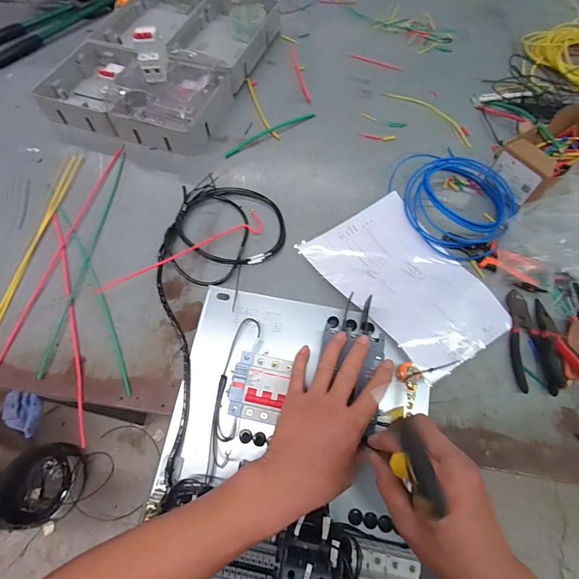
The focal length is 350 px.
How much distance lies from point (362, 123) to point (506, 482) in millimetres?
1026

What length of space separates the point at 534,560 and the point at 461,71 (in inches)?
48.31

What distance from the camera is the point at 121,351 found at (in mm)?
504

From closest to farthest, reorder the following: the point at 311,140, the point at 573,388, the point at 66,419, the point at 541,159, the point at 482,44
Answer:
the point at 573,388
the point at 541,159
the point at 311,140
the point at 482,44
the point at 66,419

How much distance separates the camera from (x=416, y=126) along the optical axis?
72.5 cm

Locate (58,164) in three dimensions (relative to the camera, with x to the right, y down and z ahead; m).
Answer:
(-0.446, -0.241, 0.673)

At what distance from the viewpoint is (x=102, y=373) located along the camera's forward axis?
491 millimetres

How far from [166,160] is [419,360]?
58.3 cm

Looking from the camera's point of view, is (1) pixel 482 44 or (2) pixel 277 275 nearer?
(2) pixel 277 275

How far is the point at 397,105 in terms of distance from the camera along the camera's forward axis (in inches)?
29.74

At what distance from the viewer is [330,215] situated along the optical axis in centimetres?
61.7

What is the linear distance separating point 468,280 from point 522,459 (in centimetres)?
25.4

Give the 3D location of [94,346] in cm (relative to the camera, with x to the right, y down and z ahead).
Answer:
(-28.6, 8.4, 51.1)

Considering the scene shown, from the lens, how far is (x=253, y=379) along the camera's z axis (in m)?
0.404

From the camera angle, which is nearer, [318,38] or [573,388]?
[573,388]

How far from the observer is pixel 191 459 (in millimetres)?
446

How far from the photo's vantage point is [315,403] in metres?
0.357

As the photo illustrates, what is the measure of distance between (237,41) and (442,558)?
39.73 inches

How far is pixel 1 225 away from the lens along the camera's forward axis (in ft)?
1.978

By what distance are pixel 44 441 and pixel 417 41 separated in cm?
148.1

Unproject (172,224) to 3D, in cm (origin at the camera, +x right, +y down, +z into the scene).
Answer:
(-20.0, -11.1, 59.8)

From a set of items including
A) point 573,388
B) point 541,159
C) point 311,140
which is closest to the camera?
point 573,388

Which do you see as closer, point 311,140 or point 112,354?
point 112,354
